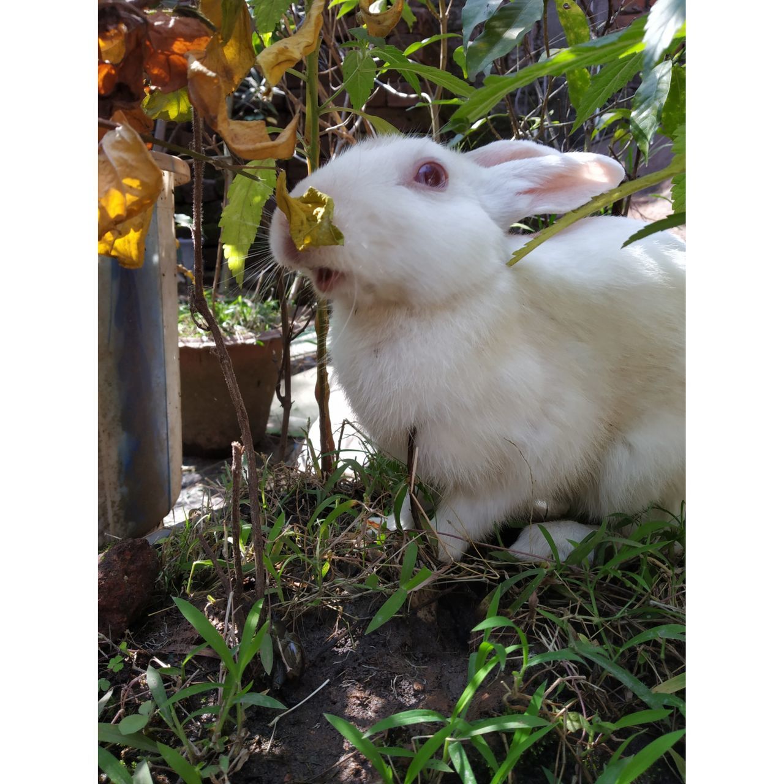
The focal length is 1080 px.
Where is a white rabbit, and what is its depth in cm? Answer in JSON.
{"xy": [503, 334], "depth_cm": 76.8}
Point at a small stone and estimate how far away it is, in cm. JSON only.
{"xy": [125, 584], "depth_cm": 74.2}
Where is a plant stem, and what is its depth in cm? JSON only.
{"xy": [226, 361], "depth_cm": 66.9}
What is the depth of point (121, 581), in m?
0.741
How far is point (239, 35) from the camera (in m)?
0.603
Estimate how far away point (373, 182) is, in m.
0.736
